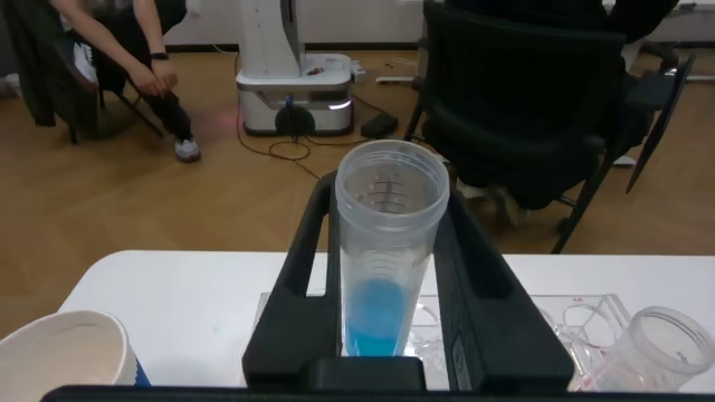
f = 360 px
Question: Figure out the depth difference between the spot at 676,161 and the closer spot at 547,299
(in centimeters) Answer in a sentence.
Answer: Seen from the camera, the spot at 676,161 lies further off than the spot at 547,299 by about 137.8 cm.

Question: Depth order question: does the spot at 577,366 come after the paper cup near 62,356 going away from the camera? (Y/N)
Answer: Y.

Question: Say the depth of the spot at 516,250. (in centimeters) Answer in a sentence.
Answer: From the viewpoint of this photo, the spot at 516,250 is 126.8 cm away.

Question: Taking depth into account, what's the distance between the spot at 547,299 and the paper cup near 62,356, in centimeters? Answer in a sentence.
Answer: The spot at 547,299 and the paper cup near 62,356 sit about 35.4 cm from each other.

